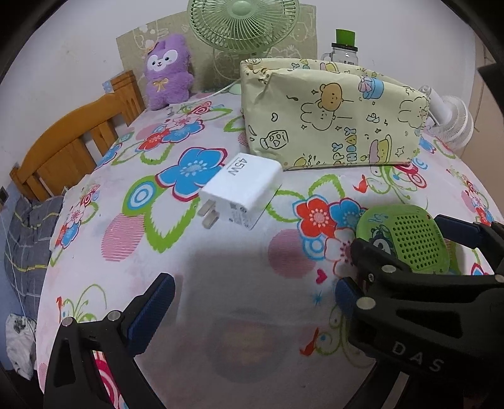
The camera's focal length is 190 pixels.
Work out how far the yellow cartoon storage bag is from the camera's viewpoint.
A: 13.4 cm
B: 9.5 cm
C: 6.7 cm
A

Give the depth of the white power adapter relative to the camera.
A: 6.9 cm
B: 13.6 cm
B

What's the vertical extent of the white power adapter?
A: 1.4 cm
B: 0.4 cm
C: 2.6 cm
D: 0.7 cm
C

